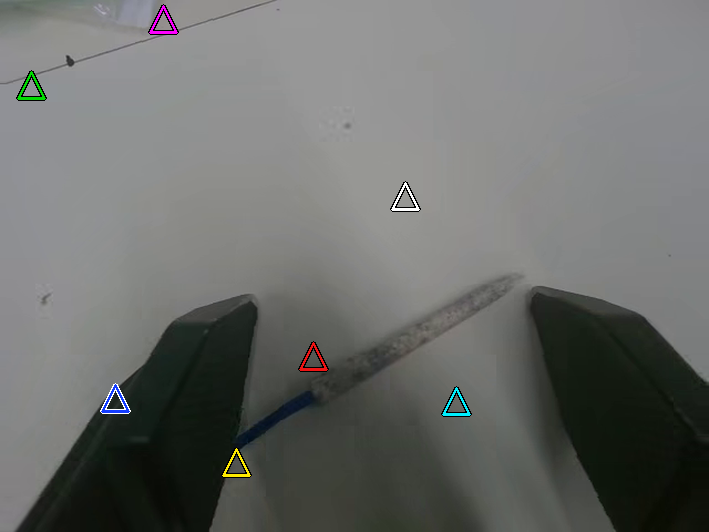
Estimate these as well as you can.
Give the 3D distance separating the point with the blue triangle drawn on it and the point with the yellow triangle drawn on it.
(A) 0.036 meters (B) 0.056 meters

A

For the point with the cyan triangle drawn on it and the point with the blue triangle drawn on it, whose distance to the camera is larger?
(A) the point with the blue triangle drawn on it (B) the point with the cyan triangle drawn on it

B

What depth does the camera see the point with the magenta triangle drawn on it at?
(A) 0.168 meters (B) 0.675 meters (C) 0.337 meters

A

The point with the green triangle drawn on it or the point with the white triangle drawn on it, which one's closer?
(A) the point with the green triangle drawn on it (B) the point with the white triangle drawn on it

B

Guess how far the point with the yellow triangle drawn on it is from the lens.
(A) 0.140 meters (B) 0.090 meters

B

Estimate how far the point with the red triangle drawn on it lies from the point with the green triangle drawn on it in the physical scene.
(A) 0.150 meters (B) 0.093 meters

A

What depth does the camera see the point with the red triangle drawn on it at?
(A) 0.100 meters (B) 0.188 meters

A

